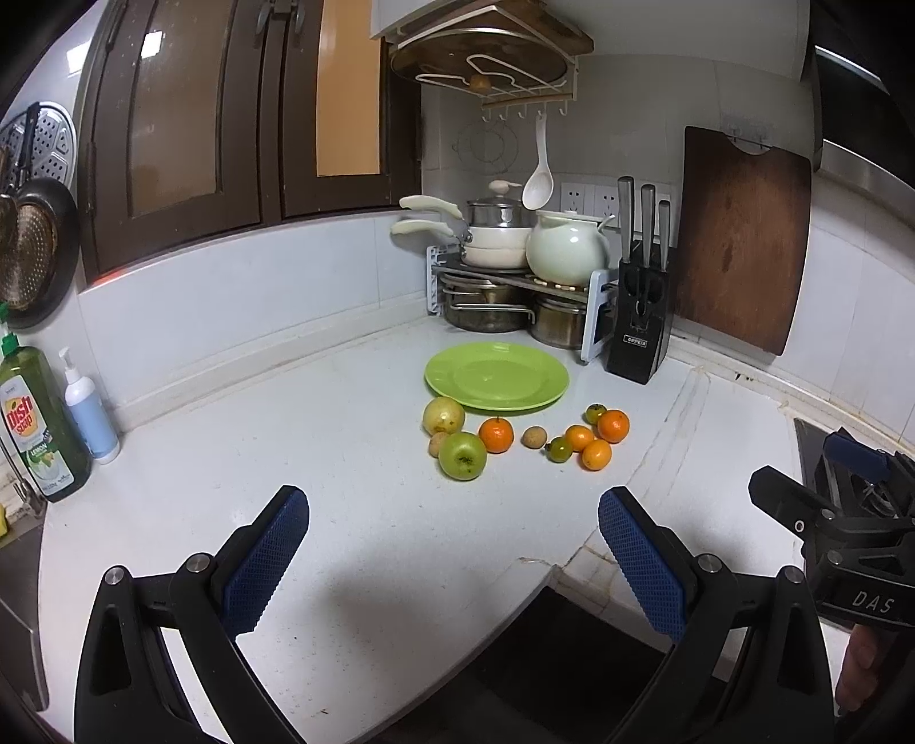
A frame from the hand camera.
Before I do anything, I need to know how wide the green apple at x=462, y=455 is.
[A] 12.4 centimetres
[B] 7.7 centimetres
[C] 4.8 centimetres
[C] 4.8 centimetres
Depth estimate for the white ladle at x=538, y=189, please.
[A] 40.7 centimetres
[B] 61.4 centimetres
[B] 61.4 centimetres
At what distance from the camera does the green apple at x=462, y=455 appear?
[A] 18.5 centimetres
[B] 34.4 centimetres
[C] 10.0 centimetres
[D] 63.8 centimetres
[B] 34.4 centimetres
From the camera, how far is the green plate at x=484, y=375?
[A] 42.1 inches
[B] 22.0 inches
[B] 22.0 inches
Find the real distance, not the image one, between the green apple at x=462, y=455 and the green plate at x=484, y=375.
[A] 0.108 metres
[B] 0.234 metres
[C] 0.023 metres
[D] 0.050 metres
[B] 0.234 metres
